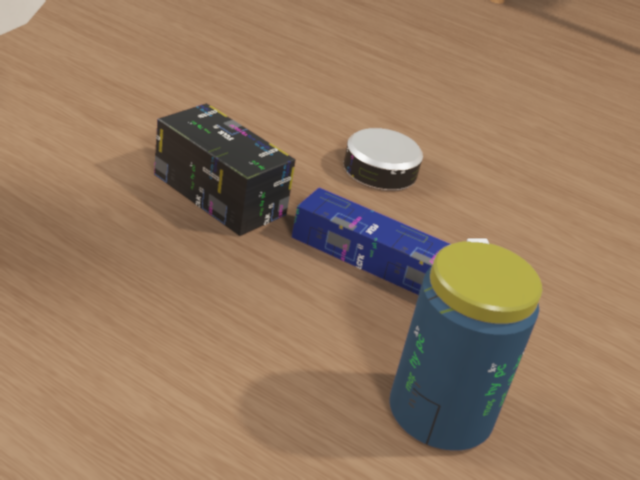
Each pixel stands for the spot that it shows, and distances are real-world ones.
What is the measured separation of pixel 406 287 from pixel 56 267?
31.9 cm

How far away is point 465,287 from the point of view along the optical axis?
612 mm

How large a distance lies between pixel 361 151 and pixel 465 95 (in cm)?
30.3

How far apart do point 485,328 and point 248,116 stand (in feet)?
1.770

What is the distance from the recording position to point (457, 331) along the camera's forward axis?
2.012 feet

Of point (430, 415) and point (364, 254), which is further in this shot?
point (364, 254)

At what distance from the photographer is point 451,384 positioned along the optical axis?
0.638 m

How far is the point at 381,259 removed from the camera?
83.5 cm

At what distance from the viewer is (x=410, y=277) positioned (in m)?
0.829

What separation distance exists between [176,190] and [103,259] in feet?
0.443

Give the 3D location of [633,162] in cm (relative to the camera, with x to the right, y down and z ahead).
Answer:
(39.8, -9.8, 112.8)

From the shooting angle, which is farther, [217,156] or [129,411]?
[217,156]

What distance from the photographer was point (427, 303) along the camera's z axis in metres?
0.629

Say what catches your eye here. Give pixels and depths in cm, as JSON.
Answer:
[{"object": "jar", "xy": [464, 344], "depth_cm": 61.6}, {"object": "box", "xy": [223, 168], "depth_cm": 84.4}]

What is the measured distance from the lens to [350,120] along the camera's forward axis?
1.097m

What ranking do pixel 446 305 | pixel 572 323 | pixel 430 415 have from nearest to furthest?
pixel 446 305 < pixel 430 415 < pixel 572 323

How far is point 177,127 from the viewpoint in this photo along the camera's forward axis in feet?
2.888

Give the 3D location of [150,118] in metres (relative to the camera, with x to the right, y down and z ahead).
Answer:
(-0.195, -0.140, 1.023)
